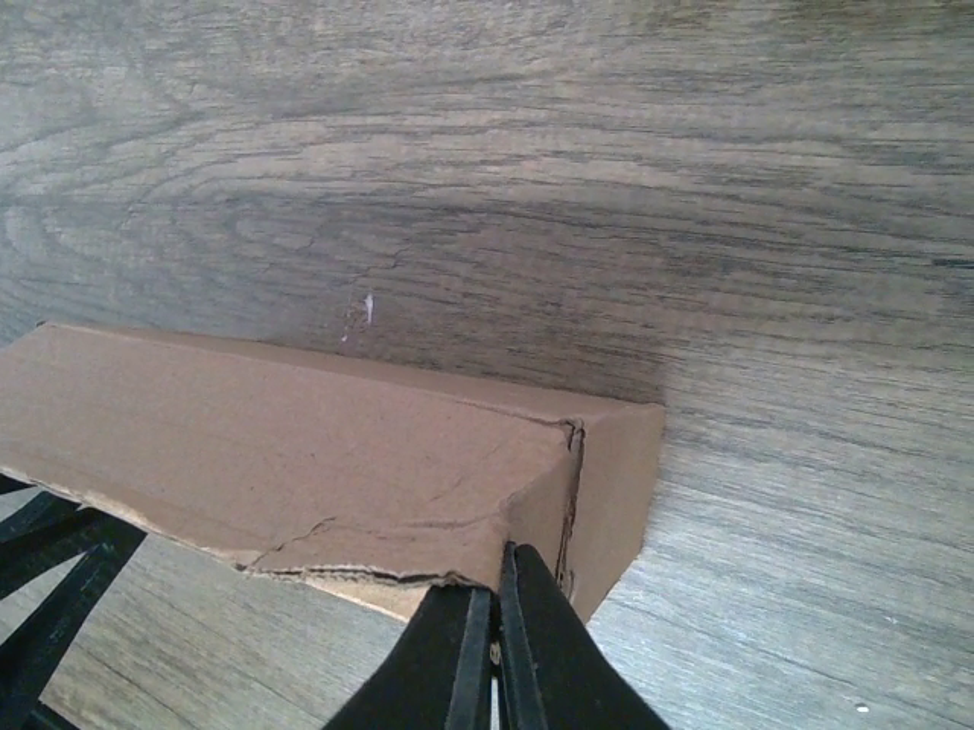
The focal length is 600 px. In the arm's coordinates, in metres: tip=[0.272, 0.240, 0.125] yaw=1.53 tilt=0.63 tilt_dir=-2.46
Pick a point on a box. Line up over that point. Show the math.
Box: pixel (362, 479)
Where the gripper would land: (571, 524)
Offset right in the picture ~ -0.023 m
Offset up in the picture ~ 0.015 m
Picture right, in the arm's axes = (cos(yaw), sin(yaw)) = (cos(1.53), sin(1.53)) = (0.041, 0.999)
Picture up, in the arm's axes = (-sin(yaw), cos(yaw)) = (-0.999, 0.041)
Move = offset right * picture right + offset up * picture up = -0.023 * (0.041, 0.999) + 0.015 * (-0.999, 0.041) = (-0.016, -0.022) m
Target = tip + move = (0.272, 0.240) + (-0.016, -0.022) = (0.256, 0.218) m
Length of the move = sqrt((-0.016)**2 + (-0.022)**2) = 0.027 m
Lined up already (within 0.02 m)? 0.027 >= 0.02, so no
